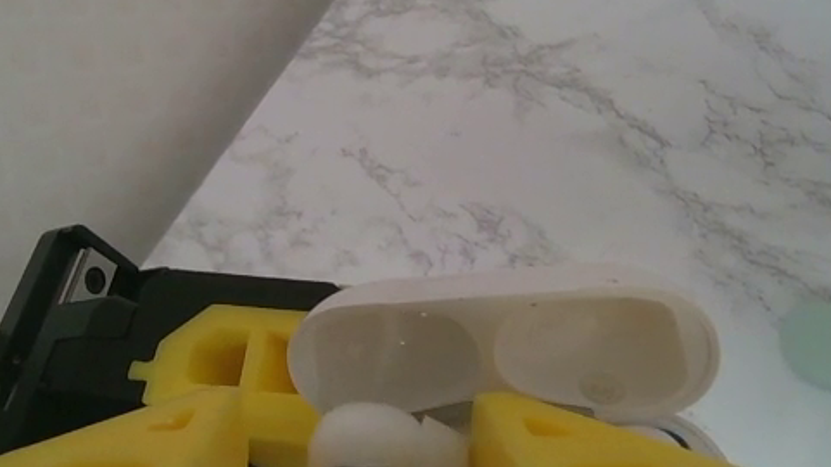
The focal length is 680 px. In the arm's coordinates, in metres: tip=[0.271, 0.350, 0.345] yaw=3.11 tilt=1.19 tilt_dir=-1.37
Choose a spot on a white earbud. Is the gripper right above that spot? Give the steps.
White earbud: pixel (387, 454)
Spot straight below the gripper: (365, 412)
Offset right in the image ≈ 0.004 m
Offset up in the image ≈ -0.007 m
Image right, in the arm's axes = (cos(yaw), sin(yaw)) = (cos(3.11), sin(3.11)) = (-1.000, 0.032)
Image up, in the arm's axes = (-sin(yaw), cos(yaw)) = (-0.032, -1.000)
Move = offset right × image right + offset up × image up = 0.004 × (-1.000, 0.032) + (-0.007) × (-0.032, -1.000) = (-0.004, 0.007) m
Goal = tip + move = (0.271, 0.350) + (-0.004, 0.007) = (0.267, 0.357) m
Distance to move = √((-0.004)² + 0.007²) = 0.008 m
Lined up (within 0.02 m)? 0.008 < 0.02, so yes
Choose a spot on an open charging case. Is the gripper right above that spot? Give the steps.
Open charging case: pixel (564, 350)
Spot straight below the gripper: (365, 412)
Offset right in the image ≈ 0.027 m
Offset up in the image ≈ 0.005 m
Image right, in the arm's axes = (cos(yaw), sin(yaw)) = (cos(3.11), sin(3.11)) = (-1.000, 0.032)
Image up, in the arm's axes = (-sin(yaw), cos(yaw)) = (-0.032, -1.000)
Move = offset right × image right + offset up × image up = 0.027 × (-1.000, 0.032) + 0.005 × (-0.032, -1.000) = (-0.027, -0.004) m
Goal = tip + move = (0.271, 0.350) + (-0.027, -0.004) = (0.244, 0.346) m
Distance to move = √((-0.027)² + (-0.004)²) = 0.027 m
Lined up (within 0.02 m)? 0.027 ≥ 0.02, so no
